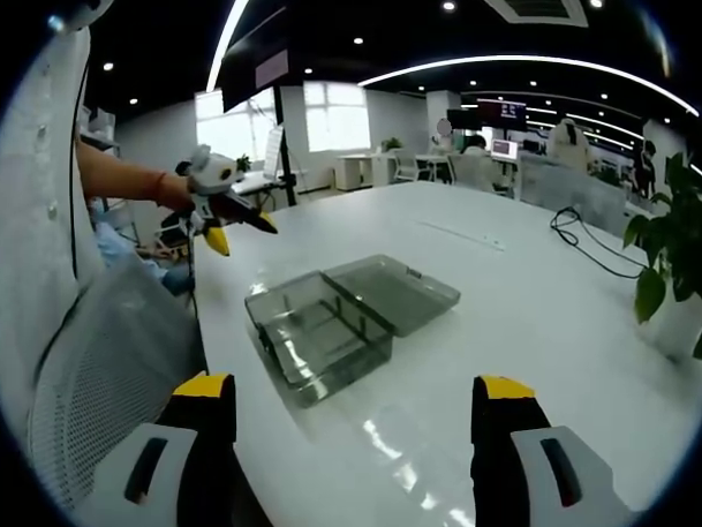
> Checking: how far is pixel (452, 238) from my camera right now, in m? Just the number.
0.534
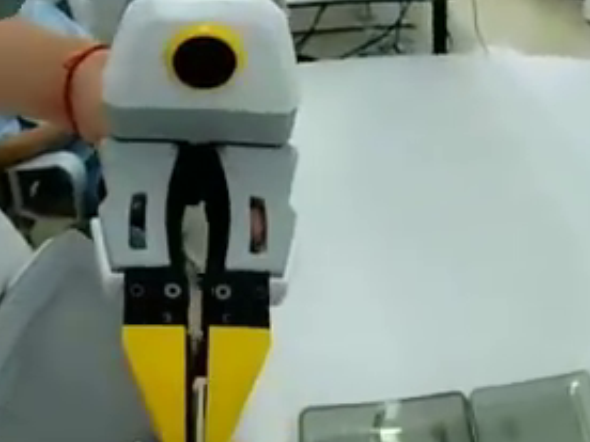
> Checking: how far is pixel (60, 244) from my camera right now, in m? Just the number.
0.269
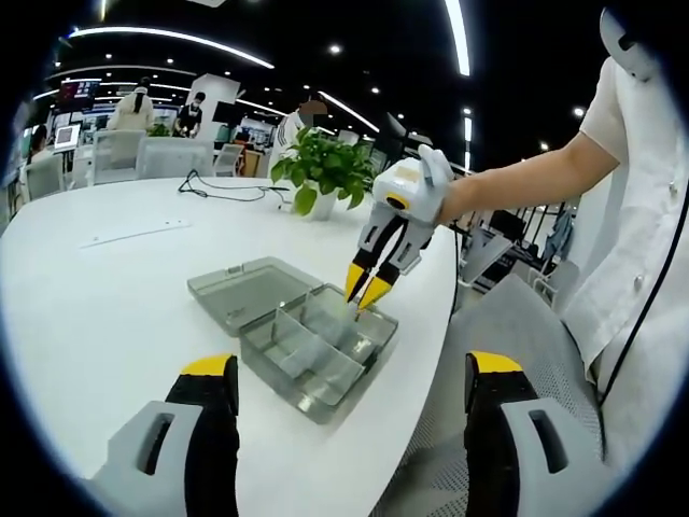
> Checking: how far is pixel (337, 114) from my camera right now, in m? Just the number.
4.719
